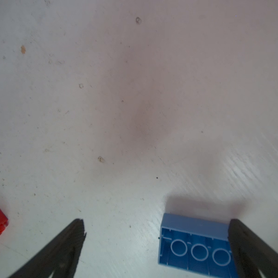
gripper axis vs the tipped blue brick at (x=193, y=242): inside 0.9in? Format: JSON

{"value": false}

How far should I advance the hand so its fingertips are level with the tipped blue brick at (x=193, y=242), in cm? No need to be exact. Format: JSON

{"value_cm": 1}

